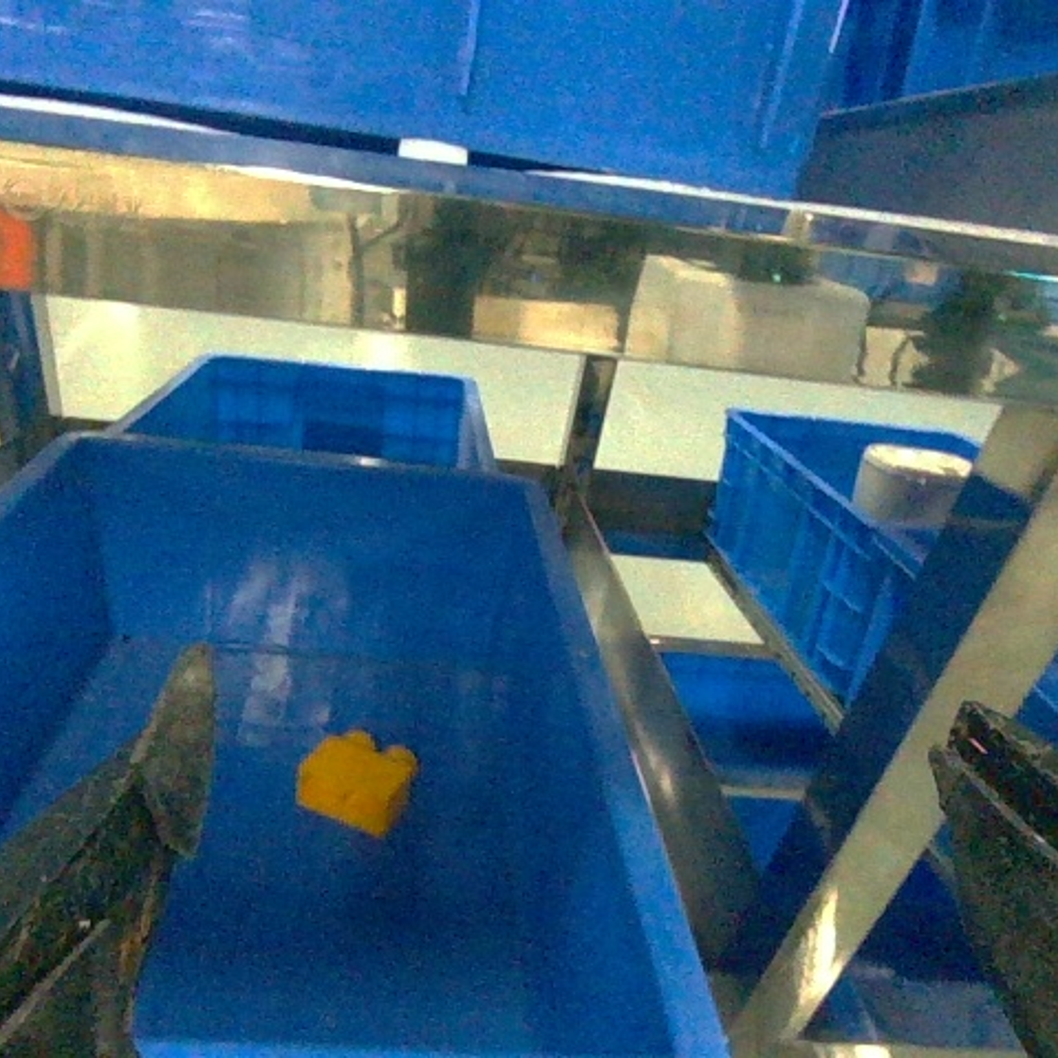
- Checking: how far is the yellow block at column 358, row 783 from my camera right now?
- 55.6cm
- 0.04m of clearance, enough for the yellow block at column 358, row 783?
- no
